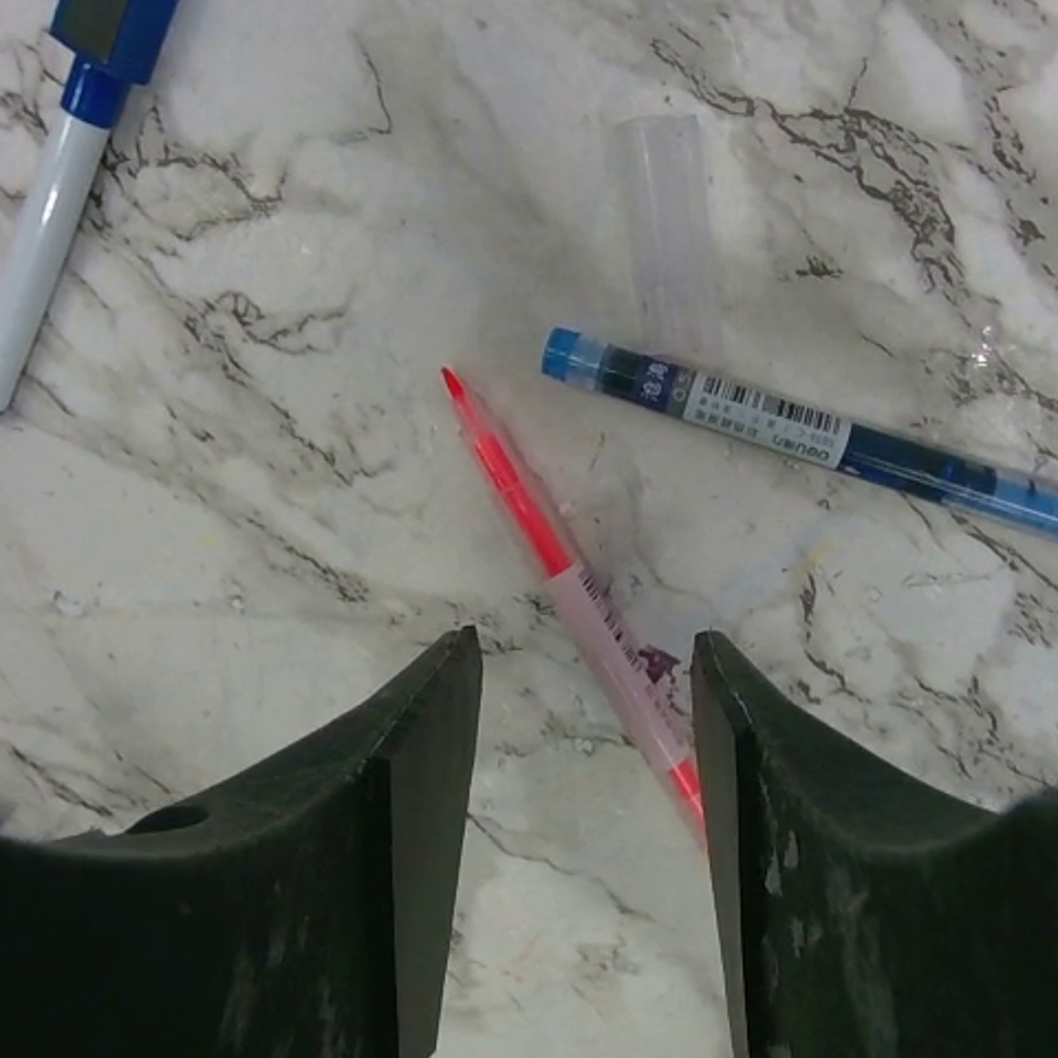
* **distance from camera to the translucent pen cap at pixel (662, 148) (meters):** 0.154
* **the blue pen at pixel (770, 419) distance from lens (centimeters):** 15.6
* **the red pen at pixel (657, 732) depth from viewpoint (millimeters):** 179
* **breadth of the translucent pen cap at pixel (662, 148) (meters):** 0.015
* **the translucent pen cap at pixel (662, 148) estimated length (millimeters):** 42
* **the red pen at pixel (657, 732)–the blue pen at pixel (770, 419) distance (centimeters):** 6.9
